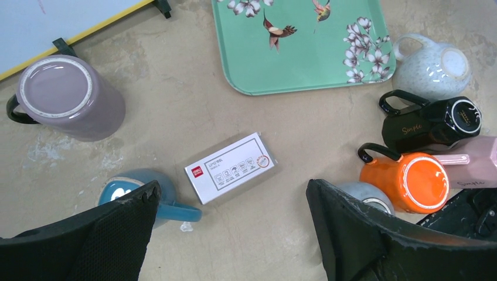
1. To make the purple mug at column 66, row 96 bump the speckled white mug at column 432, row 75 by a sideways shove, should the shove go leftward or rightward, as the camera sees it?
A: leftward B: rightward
B
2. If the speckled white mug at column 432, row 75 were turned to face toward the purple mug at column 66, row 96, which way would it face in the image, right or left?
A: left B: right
A
